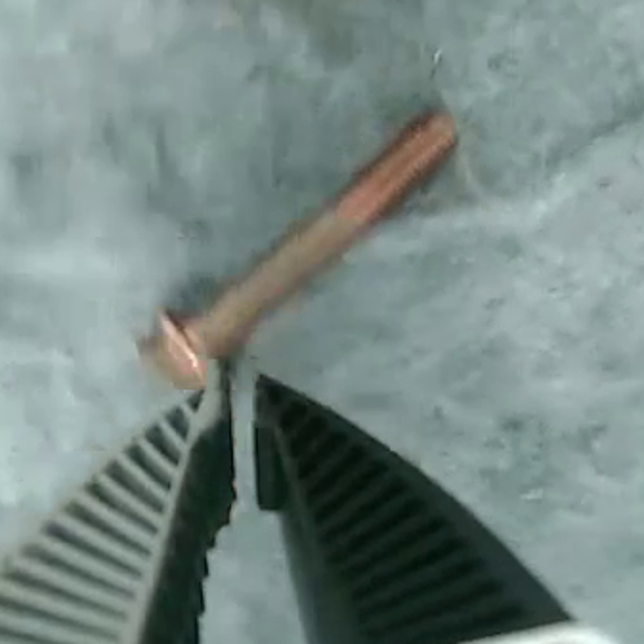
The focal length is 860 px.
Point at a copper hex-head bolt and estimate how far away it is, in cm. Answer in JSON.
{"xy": [182, 346], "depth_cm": 17.5}
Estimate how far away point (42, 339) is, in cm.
17.9
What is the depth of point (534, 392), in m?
0.18
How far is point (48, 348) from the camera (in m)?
0.18
